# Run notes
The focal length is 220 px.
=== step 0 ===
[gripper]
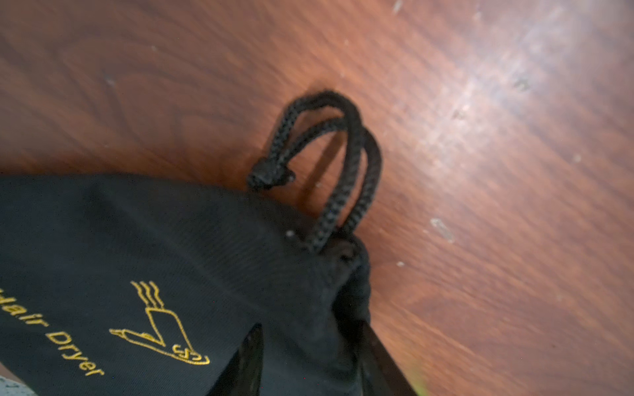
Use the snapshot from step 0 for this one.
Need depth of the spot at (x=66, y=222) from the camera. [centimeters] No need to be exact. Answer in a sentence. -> The estimated depth of the spot at (x=66, y=222) from the camera is 8 cm.
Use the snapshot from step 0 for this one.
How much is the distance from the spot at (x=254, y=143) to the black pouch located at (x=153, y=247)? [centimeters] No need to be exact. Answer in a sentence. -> The spot at (x=254, y=143) and the black pouch located at (x=153, y=247) sit about 6 cm from each other.
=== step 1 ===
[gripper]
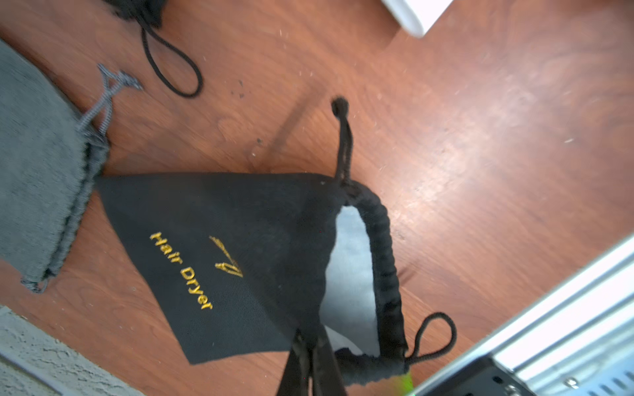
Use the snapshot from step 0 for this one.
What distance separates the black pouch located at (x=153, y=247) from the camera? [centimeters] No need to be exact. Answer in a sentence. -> By my estimate, the black pouch located at (x=153, y=247) is 8 cm from the camera.
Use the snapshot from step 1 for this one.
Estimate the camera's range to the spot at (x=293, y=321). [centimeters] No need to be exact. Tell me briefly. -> The spot at (x=293, y=321) is at a depth of 10 cm.
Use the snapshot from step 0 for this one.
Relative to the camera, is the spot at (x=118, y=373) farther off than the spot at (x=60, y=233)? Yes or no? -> yes
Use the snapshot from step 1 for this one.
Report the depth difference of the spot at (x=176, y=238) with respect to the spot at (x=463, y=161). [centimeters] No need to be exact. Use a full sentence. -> The distance from the camera to the spot at (x=176, y=238) minus the distance to the spot at (x=463, y=161) comes out to 5 cm.
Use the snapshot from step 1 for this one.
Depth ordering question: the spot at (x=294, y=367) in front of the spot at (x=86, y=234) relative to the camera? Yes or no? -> yes
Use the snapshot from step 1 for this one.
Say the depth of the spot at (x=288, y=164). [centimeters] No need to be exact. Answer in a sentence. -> Measured from the camera, the spot at (x=288, y=164) is 18 cm away.
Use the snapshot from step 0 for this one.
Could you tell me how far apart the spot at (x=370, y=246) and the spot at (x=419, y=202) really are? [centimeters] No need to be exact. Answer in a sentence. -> The distance from the spot at (x=370, y=246) to the spot at (x=419, y=202) is 2 cm.
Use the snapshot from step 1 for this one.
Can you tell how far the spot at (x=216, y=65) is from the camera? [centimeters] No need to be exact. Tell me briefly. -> The spot at (x=216, y=65) is at a depth of 17 cm.
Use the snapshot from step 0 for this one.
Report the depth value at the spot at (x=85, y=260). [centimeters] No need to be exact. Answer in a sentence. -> The z-distance from the camera to the spot at (x=85, y=260) is 9 cm.
